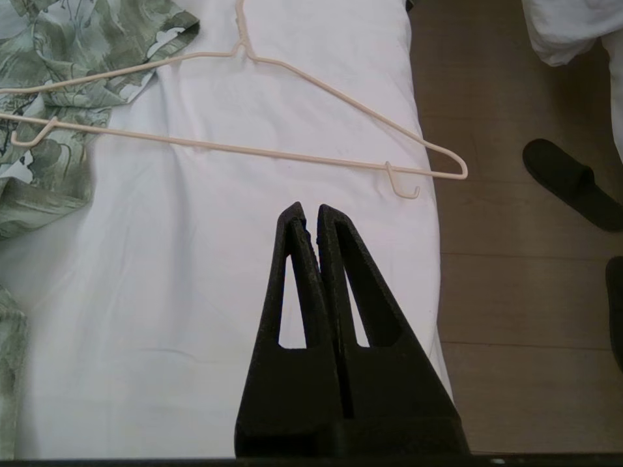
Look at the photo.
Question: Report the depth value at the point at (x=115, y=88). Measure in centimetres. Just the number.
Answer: 36

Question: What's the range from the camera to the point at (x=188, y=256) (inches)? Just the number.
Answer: 12

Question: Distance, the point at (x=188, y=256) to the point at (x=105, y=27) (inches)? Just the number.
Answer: 9

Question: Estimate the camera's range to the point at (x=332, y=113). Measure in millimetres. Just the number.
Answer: 365

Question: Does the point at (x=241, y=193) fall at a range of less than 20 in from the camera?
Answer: yes

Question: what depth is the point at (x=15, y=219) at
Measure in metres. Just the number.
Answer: 0.27

